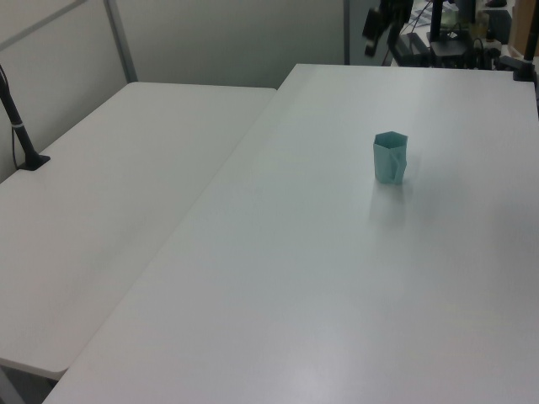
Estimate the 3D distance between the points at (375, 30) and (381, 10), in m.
0.04
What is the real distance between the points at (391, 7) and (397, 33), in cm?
9.8
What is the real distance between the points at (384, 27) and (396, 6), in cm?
5.1
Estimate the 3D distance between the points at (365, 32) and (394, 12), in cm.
7.0
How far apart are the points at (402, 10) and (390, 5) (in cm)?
5.0
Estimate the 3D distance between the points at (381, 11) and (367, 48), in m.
0.09
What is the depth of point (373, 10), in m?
1.02
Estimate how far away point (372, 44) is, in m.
1.07
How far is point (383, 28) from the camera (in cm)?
105.1
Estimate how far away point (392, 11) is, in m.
1.05
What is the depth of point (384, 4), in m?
1.03
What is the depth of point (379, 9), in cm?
101.5
